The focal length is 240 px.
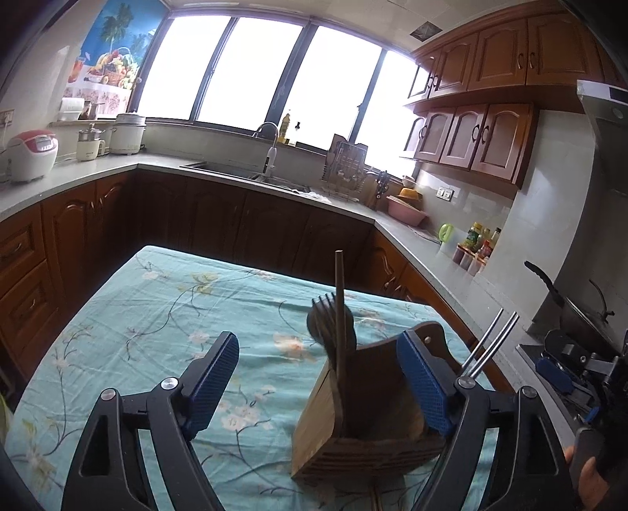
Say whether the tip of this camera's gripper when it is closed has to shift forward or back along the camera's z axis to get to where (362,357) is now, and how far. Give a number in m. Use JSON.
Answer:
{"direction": "forward", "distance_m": 0.042}

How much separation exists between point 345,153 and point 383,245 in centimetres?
72.5

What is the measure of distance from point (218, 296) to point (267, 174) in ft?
4.294

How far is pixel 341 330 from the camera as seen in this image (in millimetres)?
155

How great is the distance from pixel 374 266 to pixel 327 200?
45.6 cm

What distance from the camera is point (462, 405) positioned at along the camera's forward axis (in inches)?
2.41

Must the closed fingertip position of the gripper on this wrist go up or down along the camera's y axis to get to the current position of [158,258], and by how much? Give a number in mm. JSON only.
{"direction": "up", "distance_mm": 55}

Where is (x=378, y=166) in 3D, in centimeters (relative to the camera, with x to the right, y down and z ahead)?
(50.2, -84.9, 184.0)

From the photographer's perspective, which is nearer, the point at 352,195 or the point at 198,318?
the point at 198,318

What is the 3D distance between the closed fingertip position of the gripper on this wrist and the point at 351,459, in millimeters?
118

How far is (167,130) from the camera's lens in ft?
4.494

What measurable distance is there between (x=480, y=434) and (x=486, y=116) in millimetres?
1361

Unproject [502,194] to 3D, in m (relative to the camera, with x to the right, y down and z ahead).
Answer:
(0.977, -0.394, 0.959)

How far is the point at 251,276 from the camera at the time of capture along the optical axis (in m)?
0.478

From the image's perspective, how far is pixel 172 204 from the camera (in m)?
1.111

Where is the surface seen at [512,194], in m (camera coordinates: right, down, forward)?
(0.928, -0.354, 0.838)

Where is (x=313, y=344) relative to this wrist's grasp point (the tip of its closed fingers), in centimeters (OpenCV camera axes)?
(-0.6, 8.3, 23.1)

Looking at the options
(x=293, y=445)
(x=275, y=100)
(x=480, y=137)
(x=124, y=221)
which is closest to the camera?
(x=293, y=445)

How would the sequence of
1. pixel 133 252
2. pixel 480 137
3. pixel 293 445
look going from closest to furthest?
pixel 293 445 → pixel 480 137 → pixel 133 252

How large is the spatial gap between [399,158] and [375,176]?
47.0cm

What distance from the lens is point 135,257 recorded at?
391 millimetres

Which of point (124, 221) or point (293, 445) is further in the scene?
point (124, 221)

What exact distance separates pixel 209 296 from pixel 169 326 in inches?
3.90

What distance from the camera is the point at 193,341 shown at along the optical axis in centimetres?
28.8

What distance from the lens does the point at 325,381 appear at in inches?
6.64

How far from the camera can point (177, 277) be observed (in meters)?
0.388

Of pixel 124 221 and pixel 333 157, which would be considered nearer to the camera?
pixel 124 221
